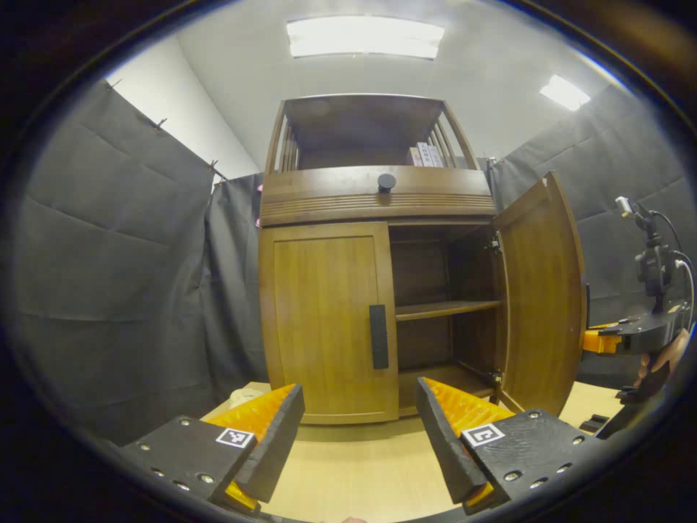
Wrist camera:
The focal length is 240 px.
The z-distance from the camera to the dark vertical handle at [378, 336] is 44.5cm.
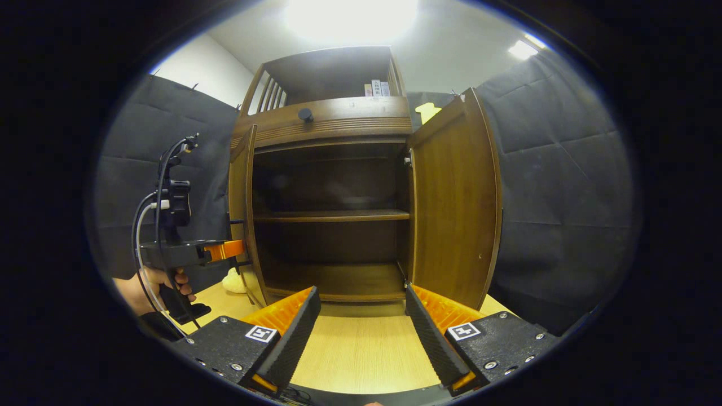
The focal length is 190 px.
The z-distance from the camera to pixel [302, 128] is 44.1cm.
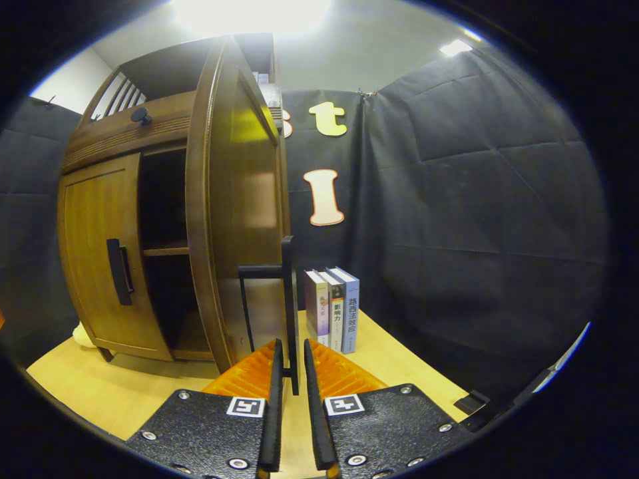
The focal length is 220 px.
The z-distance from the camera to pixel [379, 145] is 93.2cm.
